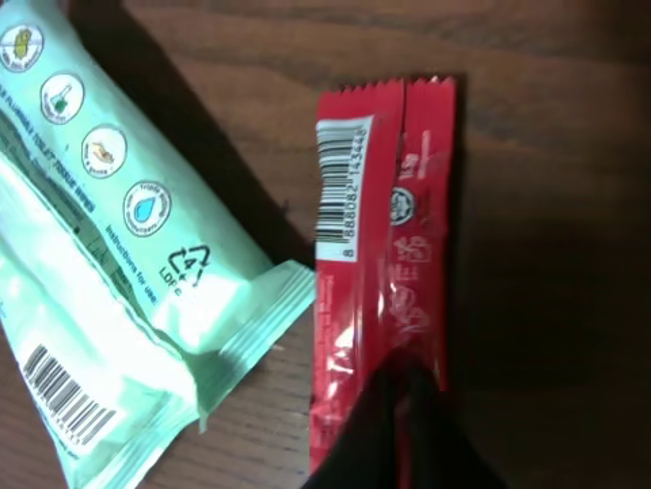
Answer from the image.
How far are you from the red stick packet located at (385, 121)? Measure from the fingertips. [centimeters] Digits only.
6
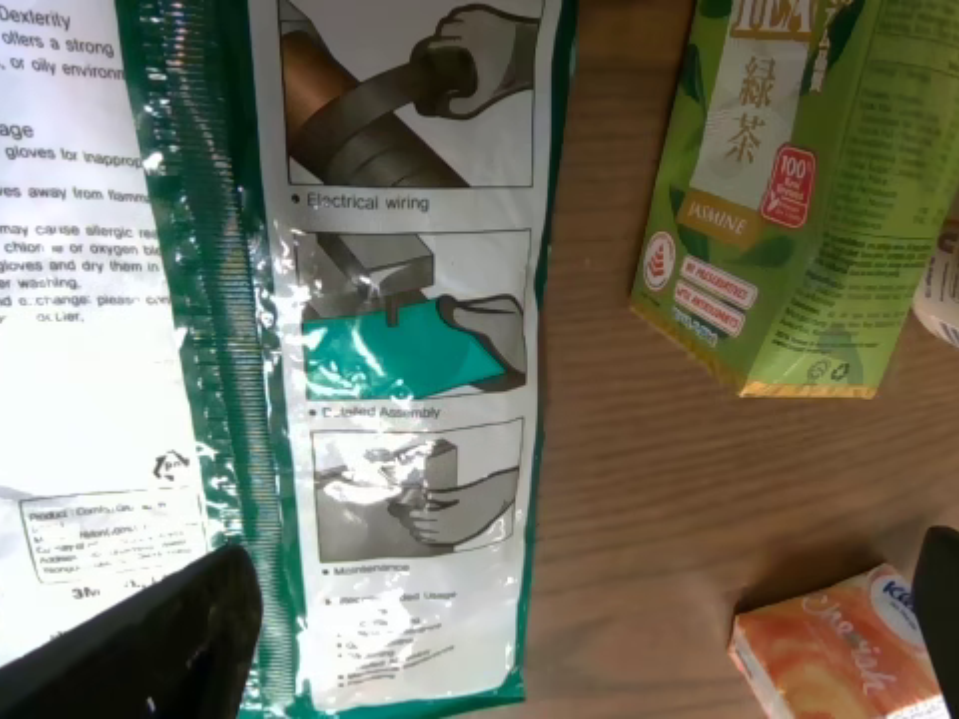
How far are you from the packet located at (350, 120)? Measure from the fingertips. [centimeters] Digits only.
10
